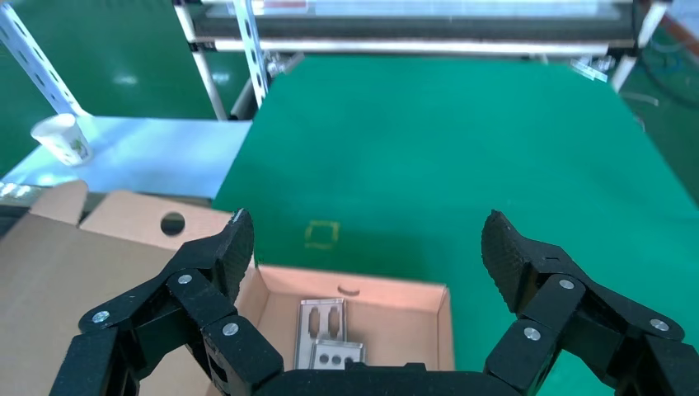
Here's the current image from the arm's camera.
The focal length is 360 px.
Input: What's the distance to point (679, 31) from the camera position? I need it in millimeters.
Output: Around 2142 millimeters.
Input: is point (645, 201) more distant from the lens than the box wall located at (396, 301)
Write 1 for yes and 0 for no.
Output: 1
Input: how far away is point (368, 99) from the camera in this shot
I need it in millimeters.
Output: Estimated at 592 millimeters.
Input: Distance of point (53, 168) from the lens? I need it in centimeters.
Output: Estimated at 64.3 centimeters.
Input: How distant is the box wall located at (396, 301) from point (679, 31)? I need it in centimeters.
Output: I get 286.6 centimeters.
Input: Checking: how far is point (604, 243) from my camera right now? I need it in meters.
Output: Point (604, 243) sits about 0.394 meters away.
